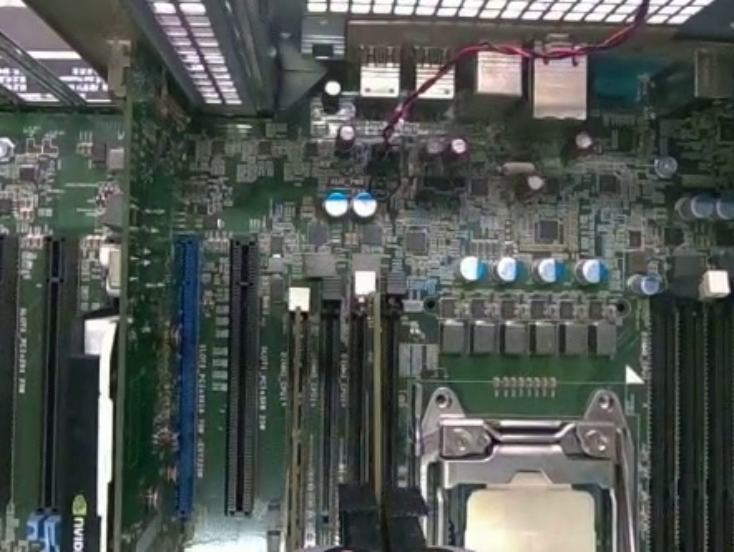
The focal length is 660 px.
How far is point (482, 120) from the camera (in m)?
0.227
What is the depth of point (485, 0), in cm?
17.9
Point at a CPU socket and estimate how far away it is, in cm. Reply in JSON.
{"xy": [525, 507], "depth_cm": 21.6}
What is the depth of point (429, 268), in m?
0.225
